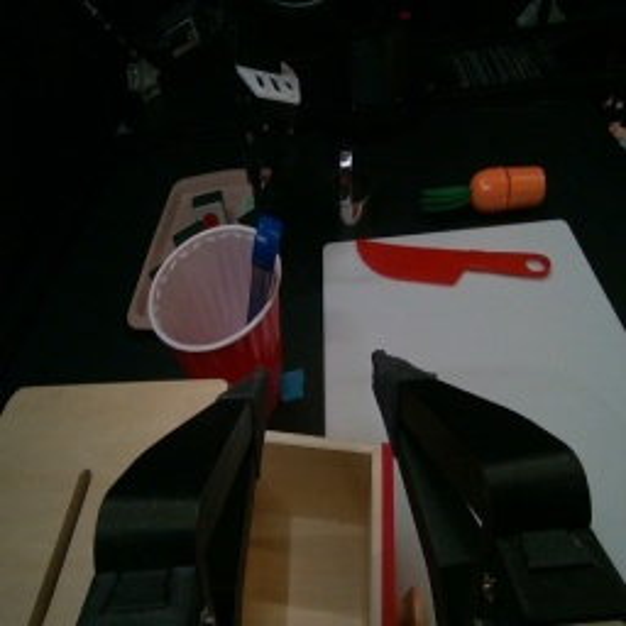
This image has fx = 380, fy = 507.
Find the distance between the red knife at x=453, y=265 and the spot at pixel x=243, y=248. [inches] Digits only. 8.5
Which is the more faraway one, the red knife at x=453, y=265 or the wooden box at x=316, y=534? red knife
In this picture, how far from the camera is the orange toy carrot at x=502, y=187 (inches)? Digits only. 15.8
